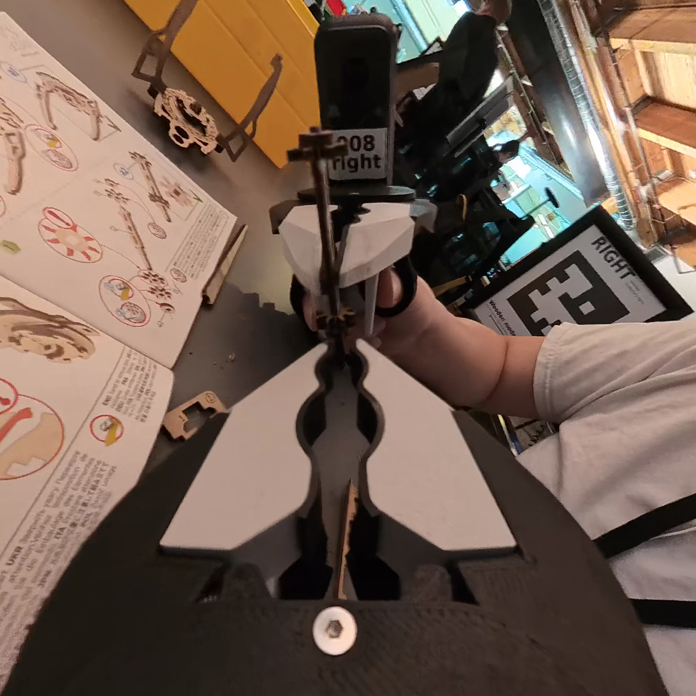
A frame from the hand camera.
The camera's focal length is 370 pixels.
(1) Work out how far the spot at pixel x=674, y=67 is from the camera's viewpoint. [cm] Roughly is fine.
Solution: ~446 centimetres.
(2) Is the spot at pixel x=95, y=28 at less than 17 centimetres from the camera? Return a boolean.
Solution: False
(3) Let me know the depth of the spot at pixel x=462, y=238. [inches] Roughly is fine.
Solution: ~63 inches.
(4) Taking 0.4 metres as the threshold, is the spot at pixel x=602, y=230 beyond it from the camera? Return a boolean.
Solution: True
